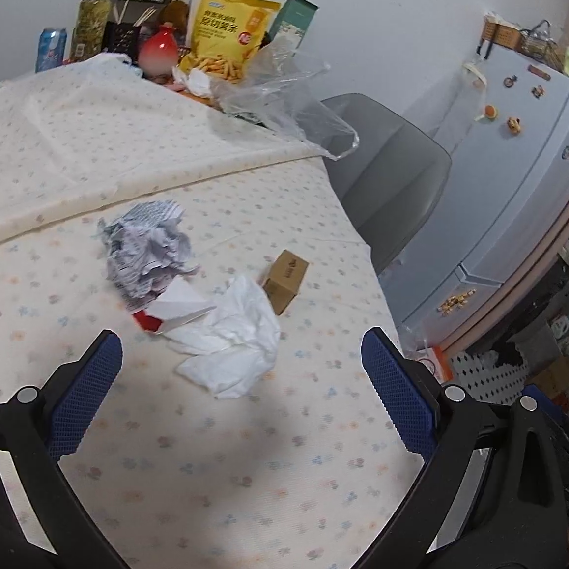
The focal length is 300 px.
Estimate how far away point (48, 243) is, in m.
0.22
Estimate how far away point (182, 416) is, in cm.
16.4
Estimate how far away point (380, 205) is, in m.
0.70
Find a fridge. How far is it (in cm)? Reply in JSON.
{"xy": [484, 184], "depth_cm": 80.2}
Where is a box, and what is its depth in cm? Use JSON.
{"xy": [282, 284], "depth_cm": 23.4}
